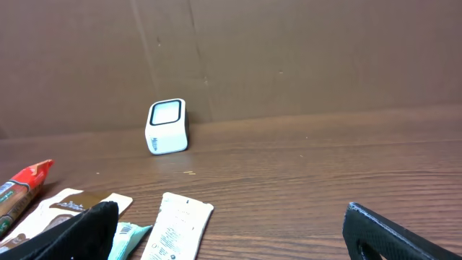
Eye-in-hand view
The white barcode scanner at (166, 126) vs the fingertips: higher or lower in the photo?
Higher.
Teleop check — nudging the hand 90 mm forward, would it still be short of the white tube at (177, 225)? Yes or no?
Yes
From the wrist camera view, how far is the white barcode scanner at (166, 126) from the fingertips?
44.5 cm.
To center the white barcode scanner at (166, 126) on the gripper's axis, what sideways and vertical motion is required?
Left: 14.0 cm / down: 13.8 cm.
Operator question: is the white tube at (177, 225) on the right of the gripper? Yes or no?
No
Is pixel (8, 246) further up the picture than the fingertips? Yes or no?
No.
